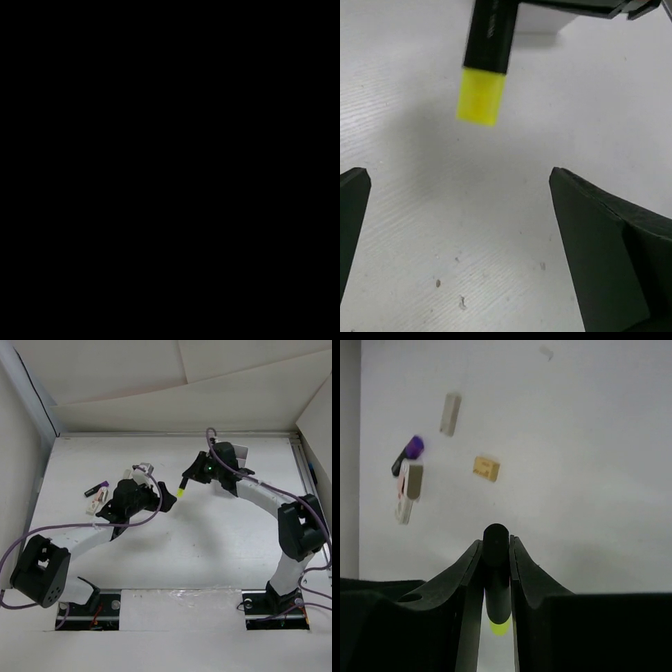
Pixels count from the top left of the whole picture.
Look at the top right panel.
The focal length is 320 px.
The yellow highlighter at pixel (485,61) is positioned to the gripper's right.
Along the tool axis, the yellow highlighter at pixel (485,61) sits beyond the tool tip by 6.7 cm.
